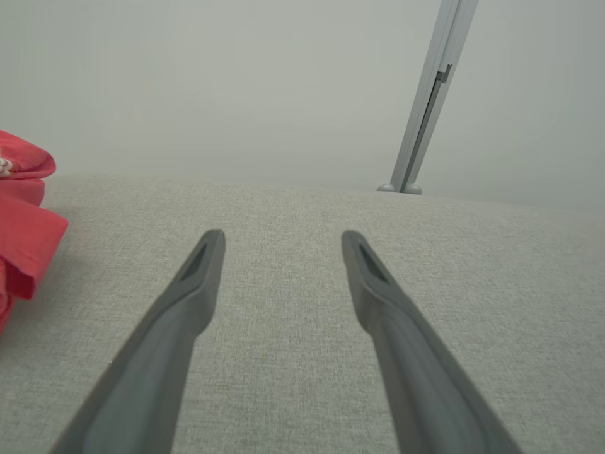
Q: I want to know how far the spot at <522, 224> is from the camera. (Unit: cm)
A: approx. 36.2 cm
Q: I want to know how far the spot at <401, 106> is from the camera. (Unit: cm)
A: approx. 63.4 cm
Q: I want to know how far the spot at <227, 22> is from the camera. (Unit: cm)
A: approx. 54.8 cm
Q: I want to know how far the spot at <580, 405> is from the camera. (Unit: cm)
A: approx. 18.8 cm
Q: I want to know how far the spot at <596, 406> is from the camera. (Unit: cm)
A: approx. 18.8 cm
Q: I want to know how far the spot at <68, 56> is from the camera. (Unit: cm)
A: approx. 57.9 cm
